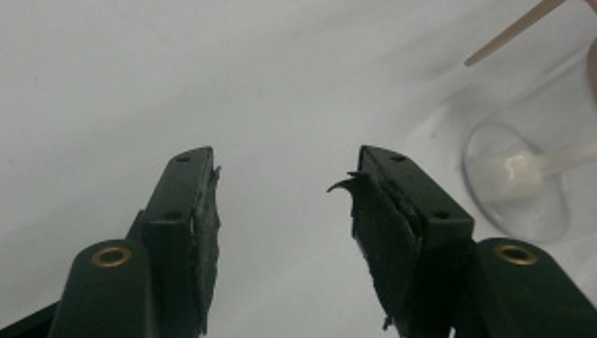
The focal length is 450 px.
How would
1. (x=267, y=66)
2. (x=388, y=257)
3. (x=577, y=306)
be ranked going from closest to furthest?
(x=577, y=306)
(x=388, y=257)
(x=267, y=66)

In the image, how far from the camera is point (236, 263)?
0.185m

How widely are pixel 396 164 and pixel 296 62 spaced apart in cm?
15.7

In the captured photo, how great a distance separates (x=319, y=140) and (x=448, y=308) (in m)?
0.152

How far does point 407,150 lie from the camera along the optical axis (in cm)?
24.9

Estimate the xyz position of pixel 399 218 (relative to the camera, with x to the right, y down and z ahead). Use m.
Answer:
(0.019, 0.010, 0.088)

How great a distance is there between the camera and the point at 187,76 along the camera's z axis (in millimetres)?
215

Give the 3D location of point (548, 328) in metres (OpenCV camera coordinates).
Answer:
(0.033, 0.021, 0.062)

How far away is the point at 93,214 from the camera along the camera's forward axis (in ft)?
0.559

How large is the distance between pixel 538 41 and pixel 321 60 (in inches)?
7.24

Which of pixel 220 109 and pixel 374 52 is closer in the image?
pixel 220 109

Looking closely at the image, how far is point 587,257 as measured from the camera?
0.876ft

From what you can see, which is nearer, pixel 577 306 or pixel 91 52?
pixel 577 306

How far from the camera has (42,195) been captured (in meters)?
0.165

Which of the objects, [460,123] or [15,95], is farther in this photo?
[460,123]

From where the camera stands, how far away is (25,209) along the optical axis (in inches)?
6.33

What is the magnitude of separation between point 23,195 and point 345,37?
19.0 centimetres

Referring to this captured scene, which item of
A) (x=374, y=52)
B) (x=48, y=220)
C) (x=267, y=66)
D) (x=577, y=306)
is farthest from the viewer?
(x=374, y=52)

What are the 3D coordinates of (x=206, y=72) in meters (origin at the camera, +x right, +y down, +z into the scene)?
(-0.046, -0.048, 0.219)

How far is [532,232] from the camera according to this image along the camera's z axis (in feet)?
0.836

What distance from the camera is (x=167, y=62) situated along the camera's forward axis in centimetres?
21.3

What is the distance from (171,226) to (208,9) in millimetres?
189
